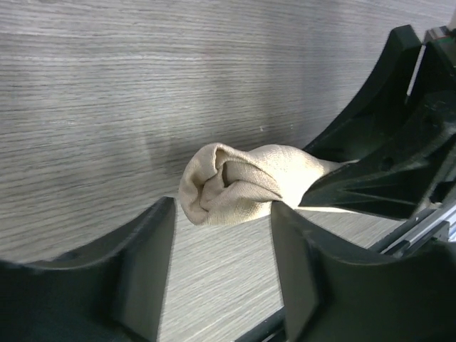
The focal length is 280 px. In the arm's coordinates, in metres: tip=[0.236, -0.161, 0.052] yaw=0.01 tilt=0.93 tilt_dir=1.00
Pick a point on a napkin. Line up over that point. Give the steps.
Napkin: pixel (231, 184)
Where the gripper would land: (222, 206)
Error right in the image ≈ 0.006 m
Error up in the image ≈ 0.012 m
Image right, in the arm's axes = (cos(yaw), sin(yaw)) = (cos(0.01), sin(0.01)) = (1.000, 0.010)
Image up, in the arm's axes = (-sin(yaw), cos(yaw)) = (-0.010, 1.000)
Move = error right × image right + error up × image up = 0.006 × (1.000, 0.010) + 0.012 × (-0.010, 1.000) = (0.006, 0.012) m
Target = tip + move = (0.236, -0.161) + (0.006, 0.012) = (0.242, -0.149) m
Length of the move = √(0.006² + 0.012²) = 0.013 m
Lined up already (within 0.02 m)? 0.013 < 0.02, so yes
